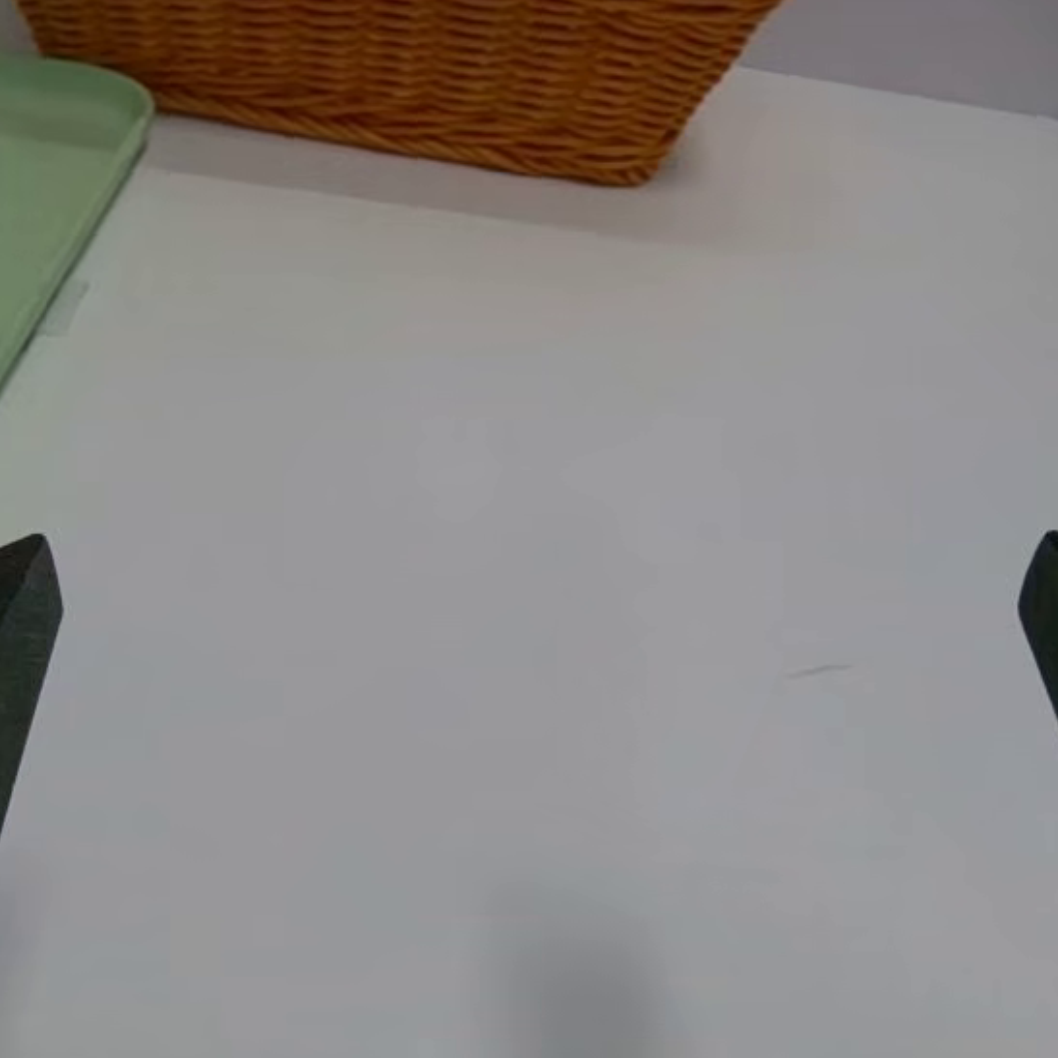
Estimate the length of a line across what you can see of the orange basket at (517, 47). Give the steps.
True size ~ 23.7 cm
Edge pixels: (51, 55), (735, 55)
Apparent size = 735 - 51 = 684 px
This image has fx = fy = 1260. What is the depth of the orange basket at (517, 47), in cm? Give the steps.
Depth = focal length * true size / apparent size = 1260 * 23.7 / 684 = 43.7 cm
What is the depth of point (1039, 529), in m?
0.326
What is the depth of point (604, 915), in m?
0.219
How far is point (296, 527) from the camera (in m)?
0.286
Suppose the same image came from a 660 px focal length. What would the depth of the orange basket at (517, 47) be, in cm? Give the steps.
Depth = focal length * true size / apparent size = 660 * 23.7 / 684 = 22.9 cm
